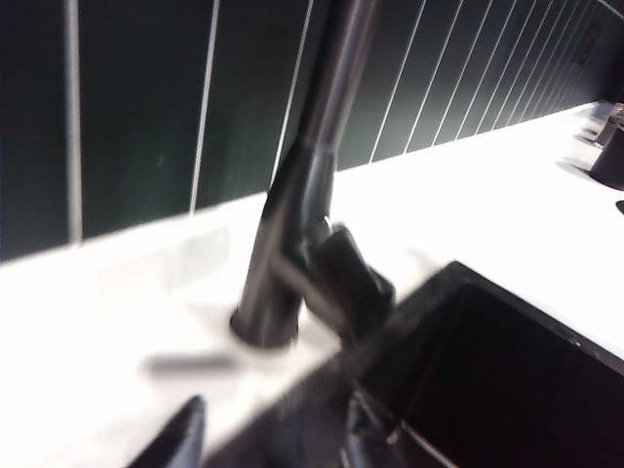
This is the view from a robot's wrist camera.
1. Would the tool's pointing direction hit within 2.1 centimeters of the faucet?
No.
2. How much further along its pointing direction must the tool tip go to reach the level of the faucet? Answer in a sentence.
Along where the gripper points, the separation between its tips and the faucet is 14.3 centimeters.
